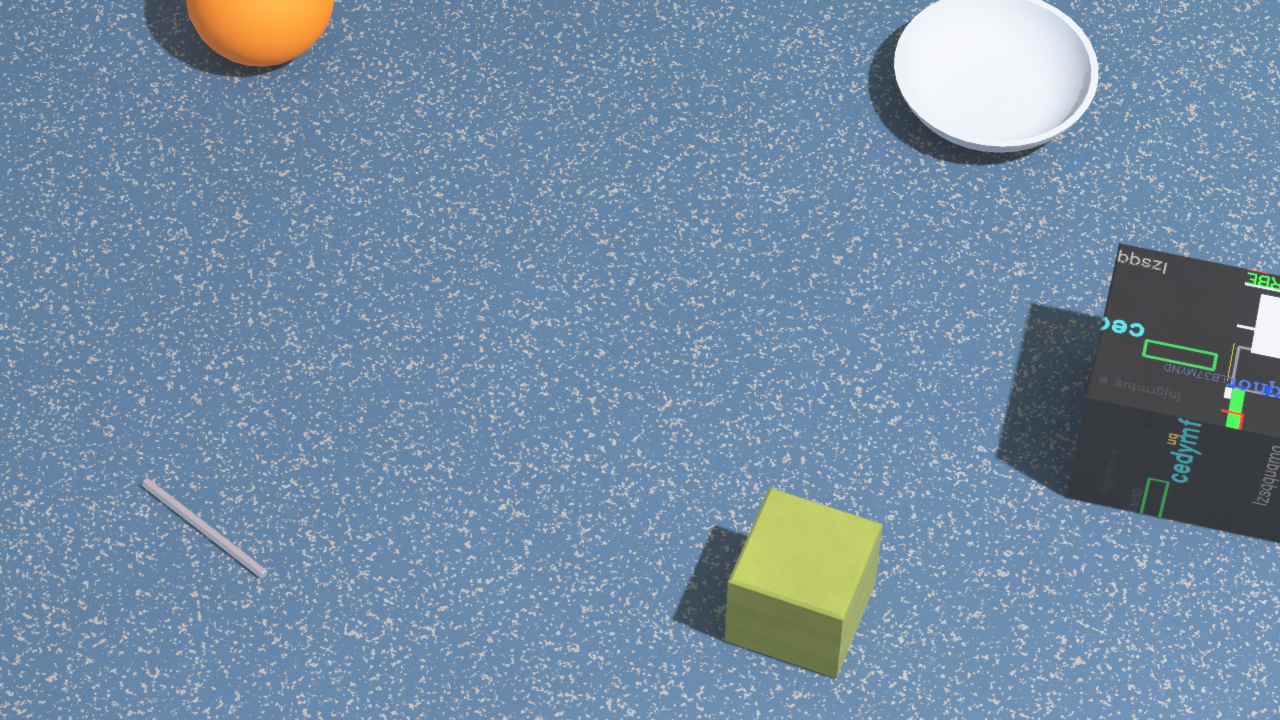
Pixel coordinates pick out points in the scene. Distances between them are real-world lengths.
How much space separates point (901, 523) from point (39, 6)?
46.1cm

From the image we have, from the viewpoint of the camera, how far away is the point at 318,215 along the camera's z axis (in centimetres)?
144.5

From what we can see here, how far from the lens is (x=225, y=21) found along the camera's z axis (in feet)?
4.764

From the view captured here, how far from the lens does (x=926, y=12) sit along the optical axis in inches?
58.35

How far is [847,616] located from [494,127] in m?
0.307

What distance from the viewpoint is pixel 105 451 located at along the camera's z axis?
1374mm

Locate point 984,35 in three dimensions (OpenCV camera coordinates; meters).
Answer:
(0.152, -0.143, 1.495)

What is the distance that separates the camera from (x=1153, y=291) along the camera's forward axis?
4.378 feet

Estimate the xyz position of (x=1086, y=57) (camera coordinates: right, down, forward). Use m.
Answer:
(0.194, -0.131, 1.470)

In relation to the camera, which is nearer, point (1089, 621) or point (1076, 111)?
point (1089, 621)

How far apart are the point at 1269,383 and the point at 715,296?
0.794 ft

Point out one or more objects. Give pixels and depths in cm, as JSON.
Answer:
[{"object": "bowl", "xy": [996, 72], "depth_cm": 148.8}]

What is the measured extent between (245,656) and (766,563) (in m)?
0.207

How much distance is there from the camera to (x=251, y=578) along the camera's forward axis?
1.340 m

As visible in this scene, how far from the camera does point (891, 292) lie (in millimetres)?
1423

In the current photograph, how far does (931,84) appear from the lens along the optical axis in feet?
4.863

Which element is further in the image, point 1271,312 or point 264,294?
point 264,294

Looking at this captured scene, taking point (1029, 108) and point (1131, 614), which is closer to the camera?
point (1131, 614)
